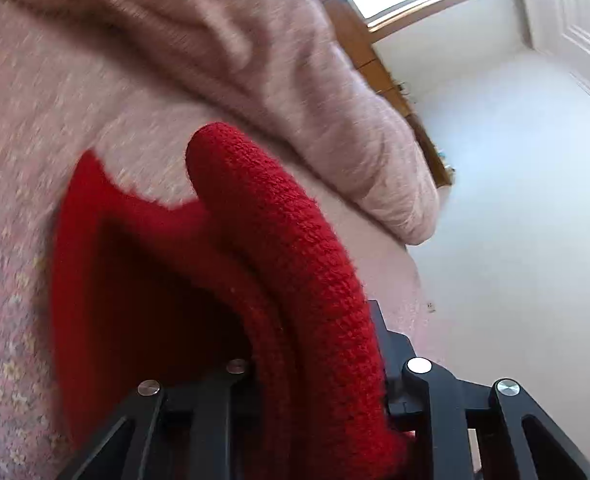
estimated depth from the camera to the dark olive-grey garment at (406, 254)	Not in the image
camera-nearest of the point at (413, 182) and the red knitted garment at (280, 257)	The red knitted garment at (280, 257)
